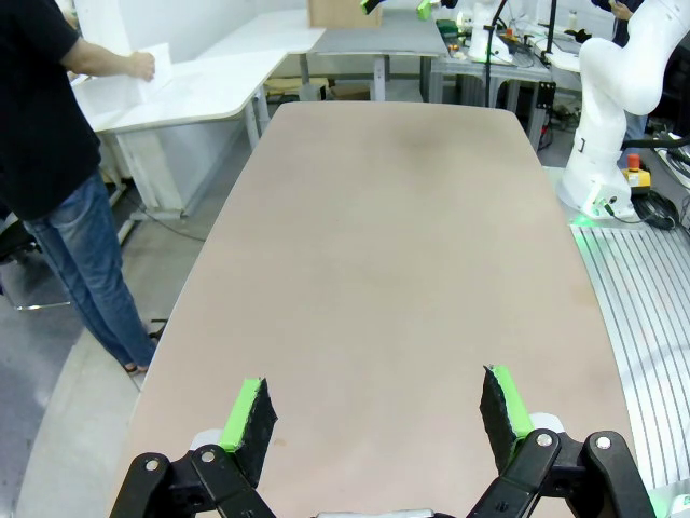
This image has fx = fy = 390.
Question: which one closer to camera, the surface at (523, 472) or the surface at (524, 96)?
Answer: The surface at (523, 472)

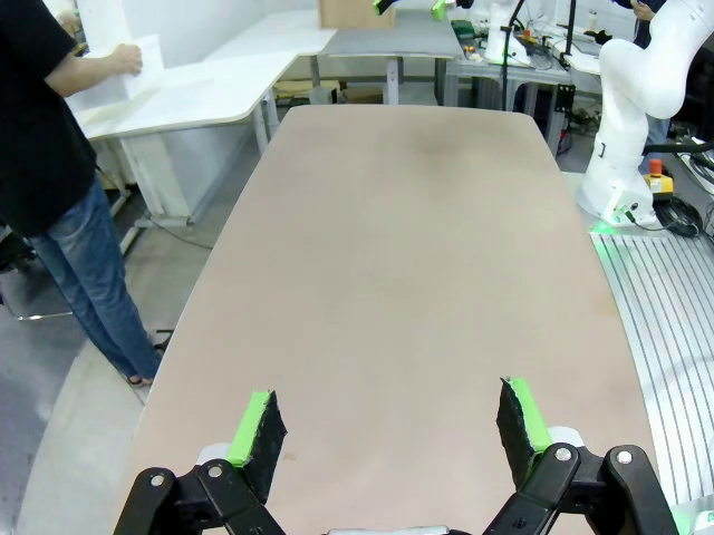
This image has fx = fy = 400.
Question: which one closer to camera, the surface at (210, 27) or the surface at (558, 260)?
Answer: The surface at (558, 260)

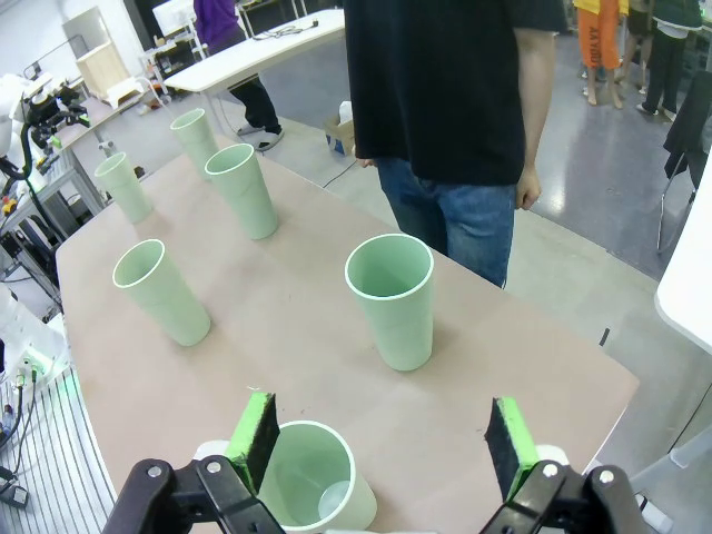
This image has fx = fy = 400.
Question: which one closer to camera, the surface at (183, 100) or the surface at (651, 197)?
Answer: The surface at (651, 197)

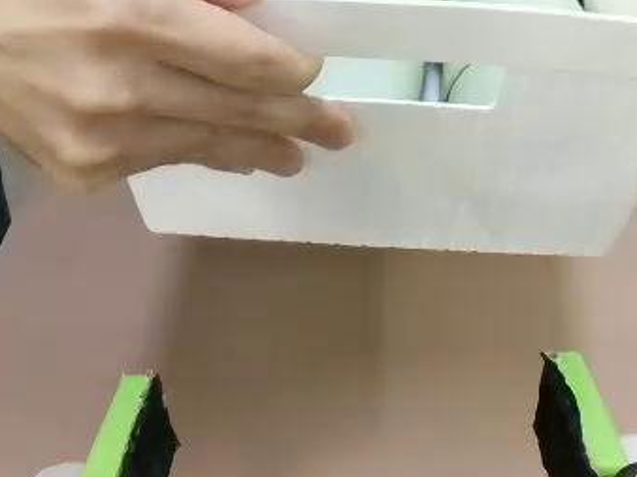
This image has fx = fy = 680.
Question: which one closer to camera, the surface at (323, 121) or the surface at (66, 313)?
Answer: The surface at (323, 121)

